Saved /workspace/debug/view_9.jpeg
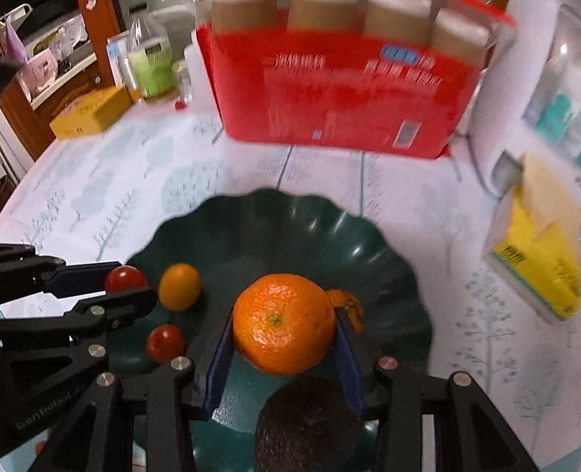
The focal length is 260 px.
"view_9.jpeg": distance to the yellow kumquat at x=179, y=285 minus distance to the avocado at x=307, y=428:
7.1 cm
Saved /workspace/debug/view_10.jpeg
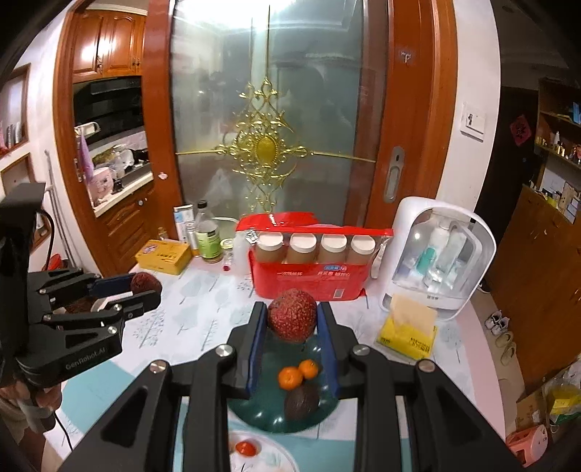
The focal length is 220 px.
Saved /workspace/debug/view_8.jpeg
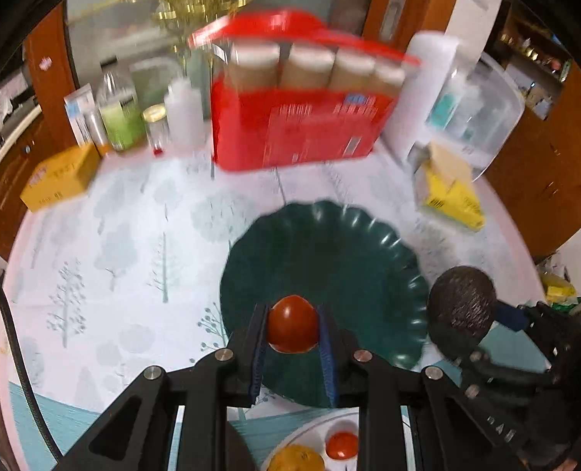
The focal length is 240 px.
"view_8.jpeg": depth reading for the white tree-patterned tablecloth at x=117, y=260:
24.4 cm
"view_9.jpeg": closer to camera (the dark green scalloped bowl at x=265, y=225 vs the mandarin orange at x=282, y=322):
the mandarin orange
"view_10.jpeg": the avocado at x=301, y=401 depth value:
30.9 cm
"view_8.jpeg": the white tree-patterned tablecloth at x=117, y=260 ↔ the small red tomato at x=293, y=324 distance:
26.5 cm
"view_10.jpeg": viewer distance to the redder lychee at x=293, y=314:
12.0 cm
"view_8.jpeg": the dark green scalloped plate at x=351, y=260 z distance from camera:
28.1 cm
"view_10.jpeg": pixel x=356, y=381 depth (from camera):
6.5 cm
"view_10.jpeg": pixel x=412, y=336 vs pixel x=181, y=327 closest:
pixel x=412, y=336
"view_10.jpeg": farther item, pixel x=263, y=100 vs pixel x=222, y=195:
pixel x=222, y=195
